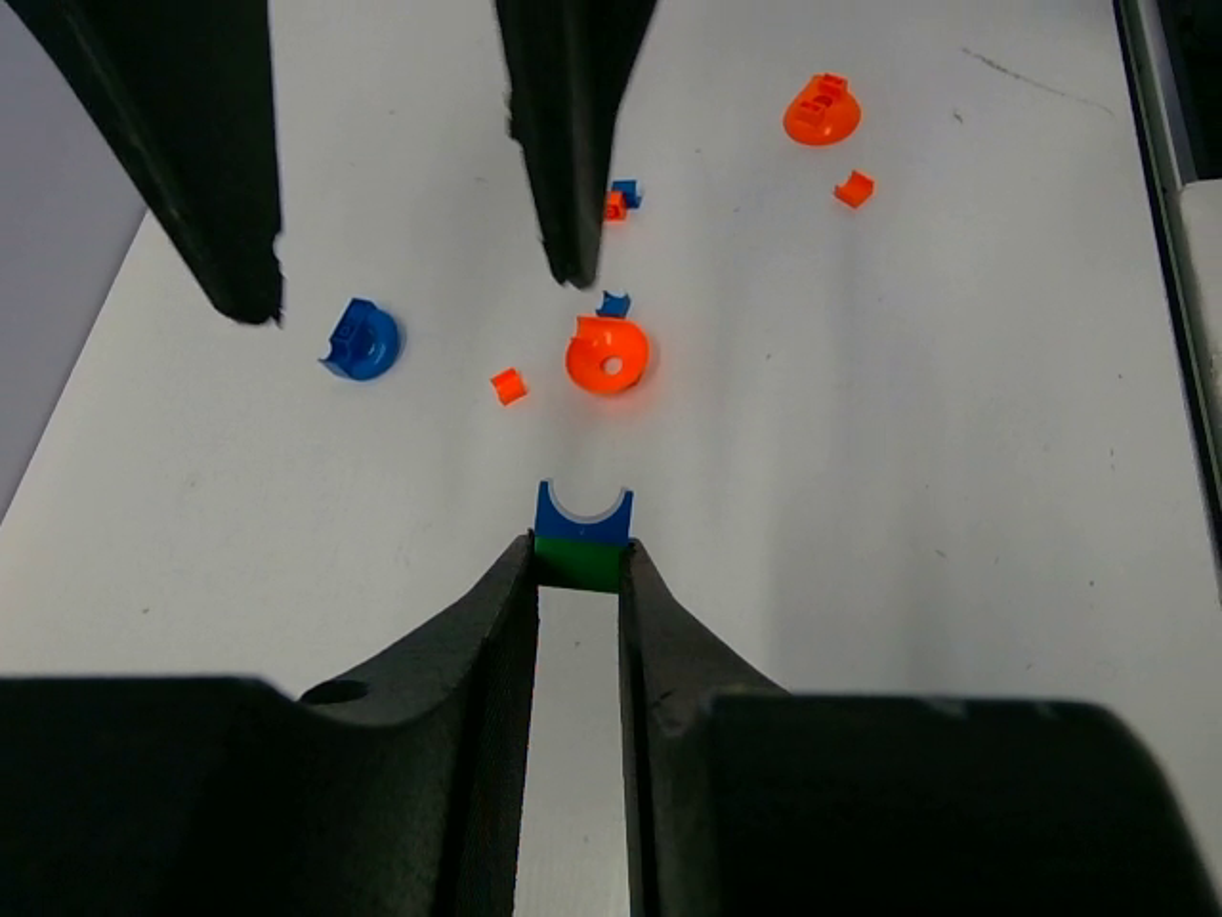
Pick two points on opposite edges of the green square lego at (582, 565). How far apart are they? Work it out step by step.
Actual span: about 1.4 cm
Edges: (535, 560), (618, 569)
Span in pixels = sqrt((618 - 535)^2 + (569 - 560)^2) = 83 px
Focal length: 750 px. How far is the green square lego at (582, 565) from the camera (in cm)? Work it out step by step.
Depth = focal length * actual span / span in pixels = 750 * 1.4 / 83 = 12.7 cm
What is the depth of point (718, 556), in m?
0.372
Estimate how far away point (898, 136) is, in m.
0.449
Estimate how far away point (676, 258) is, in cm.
45.2
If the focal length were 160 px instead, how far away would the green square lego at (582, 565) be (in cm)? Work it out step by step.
Depth = focal length * actual span / span in pixels = 160 * 1.4 / 83 = 2.7 cm
